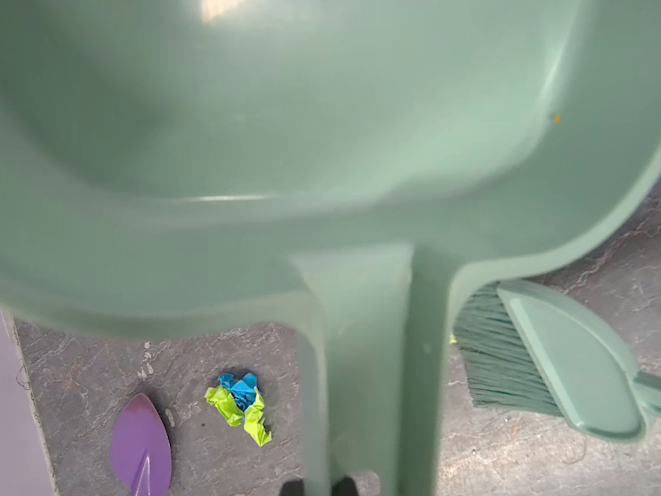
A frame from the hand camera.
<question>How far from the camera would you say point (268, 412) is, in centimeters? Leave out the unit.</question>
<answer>33.8</answer>
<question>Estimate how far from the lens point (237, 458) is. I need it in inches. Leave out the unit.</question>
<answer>13.6</answer>
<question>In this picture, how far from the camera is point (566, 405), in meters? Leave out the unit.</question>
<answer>0.244</answer>
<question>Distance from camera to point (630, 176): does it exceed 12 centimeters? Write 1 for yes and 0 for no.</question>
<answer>0</answer>
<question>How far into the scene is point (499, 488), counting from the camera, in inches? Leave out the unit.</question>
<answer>11.6</answer>
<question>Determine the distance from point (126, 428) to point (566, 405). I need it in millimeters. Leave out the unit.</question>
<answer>370</answer>
